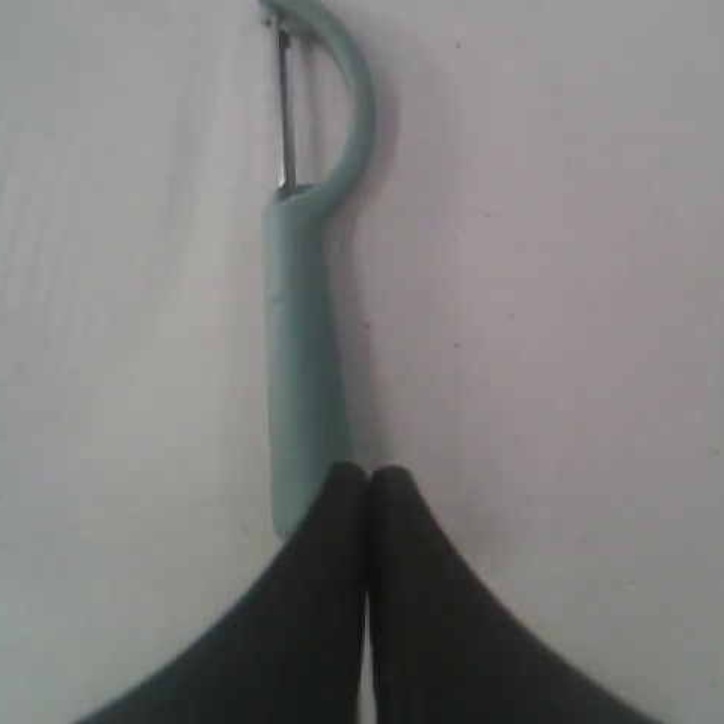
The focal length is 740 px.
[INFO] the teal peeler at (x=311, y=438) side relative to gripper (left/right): left
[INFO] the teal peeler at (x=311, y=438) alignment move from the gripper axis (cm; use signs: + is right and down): (-1.3, 2.4)
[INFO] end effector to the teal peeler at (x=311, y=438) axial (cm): 7.4
